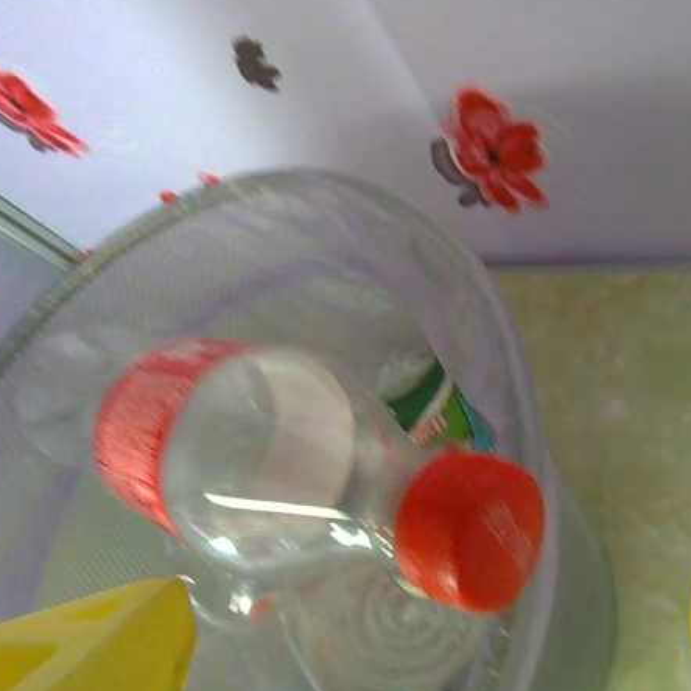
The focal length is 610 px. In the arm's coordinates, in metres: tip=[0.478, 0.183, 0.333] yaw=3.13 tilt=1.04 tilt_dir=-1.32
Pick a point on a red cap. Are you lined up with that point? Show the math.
Red cap: pixel (472, 514)
Where the gripper would land if lowered vertically: (501, 625)
Gap right in the picture ≈ 0.002 m
Gap up in the picture ≈ 0.017 m
Picture right, in the arm's axes = (cos(yaw), sin(yaw)) = (cos(3.13), sin(3.13)) = (-1.000, 0.012)
Picture up, in the arm's axes = (-sin(yaw), cos(yaw)) = (-0.012, -1.000)
Move = gap right × picture right + gap up × picture up = 0.002 × (-1.000, 0.012) + 0.017 × (-0.012, -1.000) = (-0.002, -0.017) m
Goal = tip + move = (0.478, 0.183) + (-0.002, -0.017) = (0.476, 0.166) m
Distance to move = √((-0.002)² + (-0.017)²) = 0.017 m
Lined up (within 0.02 m)? 0.017 < 0.02, so yes
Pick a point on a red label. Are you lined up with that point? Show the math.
Red label: pixel (147, 400)
Where the gripper would land if lowered vertically: (501, 625)
Gap right in the picture ≈ -0.090 m
Gap up in the picture ≈ 0.060 m
Picture right, in the arm's axes = (cos(yaw), sin(yaw)) = (cos(3.13), sin(3.13)) = (-1.000, 0.012)
Picture up, in the arm's axes = (-sin(yaw), cos(yaw)) = (-0.012, -1.000)
Move = gap right × picture right + gap up × picture up = -0.090 × (-1.000, 0.012) + 0.060 × (-0.012, -1.000) = (0.089, -0.061) m
Goal = tip + move = (0.478, 0.183) + (0.089, -0.061) = (0.567, 0.122) m
Distance to move = √(0.089² + (-0.061)²) = 0.108 m
Lined up (within 0.02 m)? 0.108 ≥ 0.02, so no
